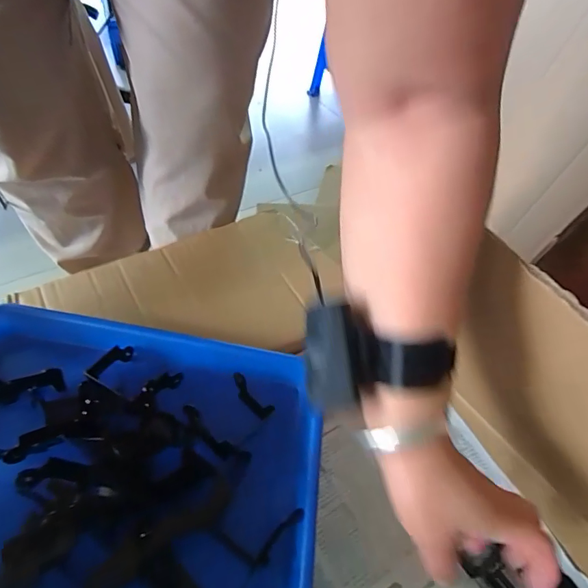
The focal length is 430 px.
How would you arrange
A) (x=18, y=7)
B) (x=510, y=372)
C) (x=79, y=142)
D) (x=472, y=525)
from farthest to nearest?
(x=79, y=142)
(x=18, y=7)
(x=510, y=372)
(x=472, y=525)

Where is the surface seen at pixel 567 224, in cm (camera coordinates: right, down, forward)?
(23.2, -5.8, 38.5)

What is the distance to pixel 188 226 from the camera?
0.574 metres

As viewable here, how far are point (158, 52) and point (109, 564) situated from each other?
447 mm

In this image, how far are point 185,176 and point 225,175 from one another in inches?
1.86

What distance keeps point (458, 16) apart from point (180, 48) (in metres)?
0.309

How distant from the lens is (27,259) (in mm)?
1181

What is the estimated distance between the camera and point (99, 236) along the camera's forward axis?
636 millimetres

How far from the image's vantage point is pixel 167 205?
544 millimetres

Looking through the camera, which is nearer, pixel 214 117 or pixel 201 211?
pixel 214 117

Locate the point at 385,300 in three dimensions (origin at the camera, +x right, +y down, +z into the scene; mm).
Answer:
(55, 4, 267)

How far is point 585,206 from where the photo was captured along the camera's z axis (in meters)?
0.373

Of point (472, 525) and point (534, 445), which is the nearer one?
point (472, 525)

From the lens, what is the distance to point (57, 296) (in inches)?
18.23

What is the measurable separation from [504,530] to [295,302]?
29.9 cm

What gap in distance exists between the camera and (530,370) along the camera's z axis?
321 millimetres

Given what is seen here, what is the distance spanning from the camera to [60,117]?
470 millimetres

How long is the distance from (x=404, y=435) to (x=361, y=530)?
0.203 meters

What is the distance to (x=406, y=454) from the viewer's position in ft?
0.893

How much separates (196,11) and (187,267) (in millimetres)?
250

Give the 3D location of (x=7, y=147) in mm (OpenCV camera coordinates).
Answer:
(-296, -151, 445)

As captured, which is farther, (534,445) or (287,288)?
(287,288)

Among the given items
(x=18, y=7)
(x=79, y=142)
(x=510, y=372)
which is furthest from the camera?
(x=79, y=142)
